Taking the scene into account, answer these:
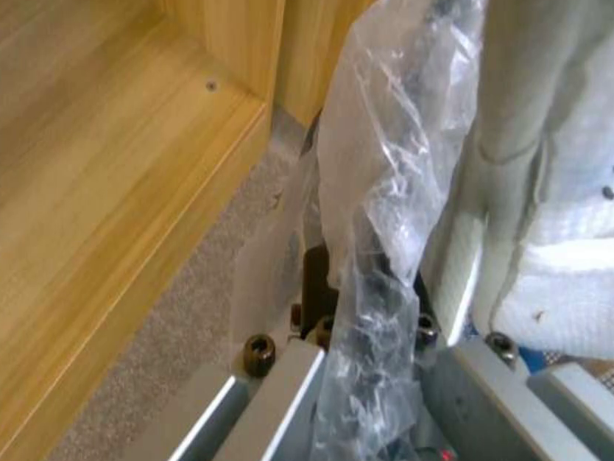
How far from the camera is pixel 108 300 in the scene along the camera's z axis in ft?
1.247

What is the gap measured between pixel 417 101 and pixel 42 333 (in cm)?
40.5

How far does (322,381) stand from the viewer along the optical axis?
89mm

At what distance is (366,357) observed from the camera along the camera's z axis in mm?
96

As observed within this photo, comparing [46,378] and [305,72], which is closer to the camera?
[46,378]

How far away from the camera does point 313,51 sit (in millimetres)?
528

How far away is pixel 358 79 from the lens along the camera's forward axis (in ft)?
0.344

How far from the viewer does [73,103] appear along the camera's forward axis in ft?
1.497

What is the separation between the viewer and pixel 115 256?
397mm

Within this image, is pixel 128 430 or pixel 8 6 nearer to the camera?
pixel 128 430

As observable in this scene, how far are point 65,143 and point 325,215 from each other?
0.437 metres

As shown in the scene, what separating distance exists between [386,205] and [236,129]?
0.423 m

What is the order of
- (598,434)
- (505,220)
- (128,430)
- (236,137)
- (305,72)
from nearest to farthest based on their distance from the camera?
1. (598,434)
2. (505,220)
3. (128,430)
4. (236,137)
5. (305,72)

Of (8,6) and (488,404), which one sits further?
(8,6)

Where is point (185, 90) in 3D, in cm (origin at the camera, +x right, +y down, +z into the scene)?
(-16.5, -14.3, 49.5)

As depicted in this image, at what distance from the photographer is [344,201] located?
109mm

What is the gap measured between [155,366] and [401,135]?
43.9cm

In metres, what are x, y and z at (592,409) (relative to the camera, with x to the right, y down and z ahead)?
(0.058, 0.027, 0.069)

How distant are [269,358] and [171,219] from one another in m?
0.366

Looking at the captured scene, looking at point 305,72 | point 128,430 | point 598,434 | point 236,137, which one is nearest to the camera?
point 598,434

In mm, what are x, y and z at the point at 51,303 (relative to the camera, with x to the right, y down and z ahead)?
(-260, 56, 368)

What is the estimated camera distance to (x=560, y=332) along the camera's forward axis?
0.121 m

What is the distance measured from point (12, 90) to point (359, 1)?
1.423ft
